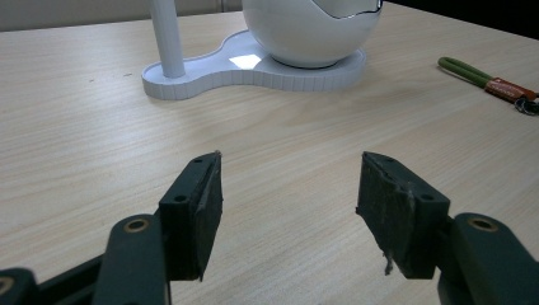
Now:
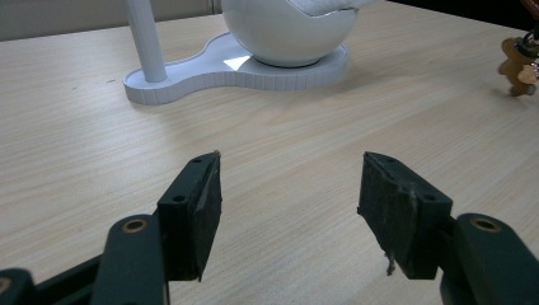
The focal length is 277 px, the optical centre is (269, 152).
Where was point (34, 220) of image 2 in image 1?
[57, 212]
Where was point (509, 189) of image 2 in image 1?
[532, 201]
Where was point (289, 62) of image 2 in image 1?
[307, 63]
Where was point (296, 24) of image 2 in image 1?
[319, 25]
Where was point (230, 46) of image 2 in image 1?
[248, 44]
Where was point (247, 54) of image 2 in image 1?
[265, 52]
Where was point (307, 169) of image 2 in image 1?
[327, 172]
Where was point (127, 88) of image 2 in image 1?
[146, 82]
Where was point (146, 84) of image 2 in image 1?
[164, 79]
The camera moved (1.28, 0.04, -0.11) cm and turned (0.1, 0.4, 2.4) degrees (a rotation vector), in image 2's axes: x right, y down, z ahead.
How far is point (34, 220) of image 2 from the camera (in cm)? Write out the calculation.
In image 1: (57, 212)
Lens distortion: small
Corrected for the turn = (57, 212) rotated by (-0.1, -0.4, -2.4) degrees = (57, 222)
Disparity in x = 57 − 34 = 23 px
Pixels from centre = 57 − 269 = -212 px
Depth = (focal length × move right − pixels from centre × move ahead) / disparity = (277 × 1.28 − (-212) × (-0.11)) / 23 = (354.56 − 23.32) / 23 = 331.24 / 23 = 14.4 cm
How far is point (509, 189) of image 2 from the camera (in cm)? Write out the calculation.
In image 1: (532, 201)
Lens distortion: small
Corrected for the turn = (532, 201) rotated by (-0.1, -0.4, -2.4) degrees = (530, 190)
Disparity in x = 530 − 509 = 21 px
Pixels from centre = 530 − 269 = 261 px
Depth = (focal length × move right − pixels from centre × move ahead) / disparity = (277 × 1.28 − 261 × (-0.11)) / 21 = (354.56 − (-28.71)) / 21 = 383.27 / 21 = 18.3 cm
